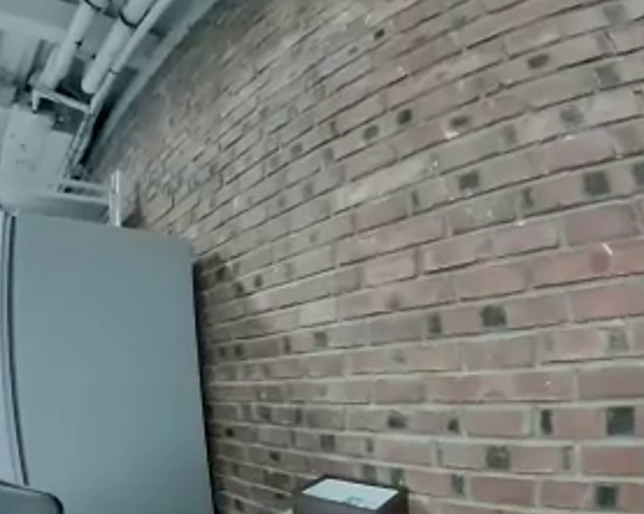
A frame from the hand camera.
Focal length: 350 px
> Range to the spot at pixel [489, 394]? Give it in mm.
Roughly 529 millimeters.
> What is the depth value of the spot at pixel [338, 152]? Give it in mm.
Roughly 809 millimeters from the viewpoint.
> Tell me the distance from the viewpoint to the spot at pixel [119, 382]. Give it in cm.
Looks like 72.0 centimeters.
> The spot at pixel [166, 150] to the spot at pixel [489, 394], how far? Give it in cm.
Close to 138.3 centimeters.
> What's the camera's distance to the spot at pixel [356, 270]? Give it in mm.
The depth is 731 millimeters.
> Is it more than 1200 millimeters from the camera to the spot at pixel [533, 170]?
no
